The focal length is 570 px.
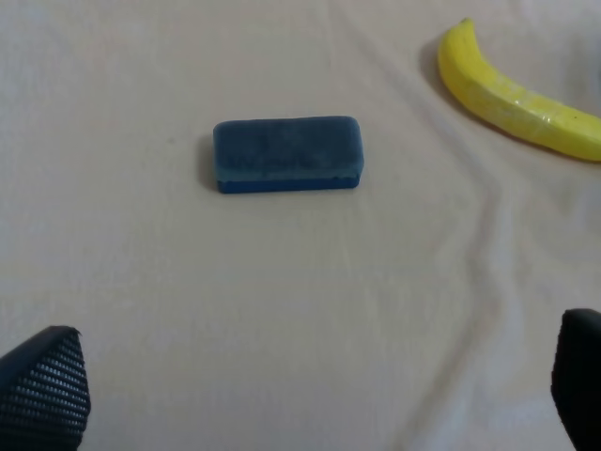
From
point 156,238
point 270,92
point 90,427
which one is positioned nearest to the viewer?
point 90,427

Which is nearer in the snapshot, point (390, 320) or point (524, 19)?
point (390, 320)

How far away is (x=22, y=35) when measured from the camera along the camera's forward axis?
535mm

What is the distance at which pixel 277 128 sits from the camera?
44.6 cm

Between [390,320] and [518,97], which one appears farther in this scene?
[518,97]

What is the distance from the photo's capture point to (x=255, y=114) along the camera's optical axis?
489 millimetres

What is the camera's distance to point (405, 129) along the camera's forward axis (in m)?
0.483

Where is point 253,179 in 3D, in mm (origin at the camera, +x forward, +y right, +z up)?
(430, -38, 35)

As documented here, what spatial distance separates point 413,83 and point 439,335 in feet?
0.785

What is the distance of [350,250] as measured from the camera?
0.418m

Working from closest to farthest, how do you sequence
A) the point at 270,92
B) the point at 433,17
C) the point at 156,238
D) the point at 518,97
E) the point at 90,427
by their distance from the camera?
the point at 90,427
the point at 156,238
the point at 518,97
the point at 270,92
the point at 433,17

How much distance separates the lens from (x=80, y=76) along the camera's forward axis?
50.7 cm

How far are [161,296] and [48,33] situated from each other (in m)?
0.301

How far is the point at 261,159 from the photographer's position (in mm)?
431

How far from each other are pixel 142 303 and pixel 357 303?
14.7cm

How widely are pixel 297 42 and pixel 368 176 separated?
16.6cm

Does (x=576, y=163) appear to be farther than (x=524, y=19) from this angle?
No

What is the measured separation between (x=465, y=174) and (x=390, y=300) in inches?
5.13

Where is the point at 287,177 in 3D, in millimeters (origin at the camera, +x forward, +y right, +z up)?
(430, -12, 37)

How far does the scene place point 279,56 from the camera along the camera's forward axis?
0.528 metres

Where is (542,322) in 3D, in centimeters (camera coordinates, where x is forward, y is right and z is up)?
(39.1, 16.2, -6.5)

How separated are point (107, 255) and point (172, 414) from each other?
127mm

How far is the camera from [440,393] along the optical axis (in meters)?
0.364
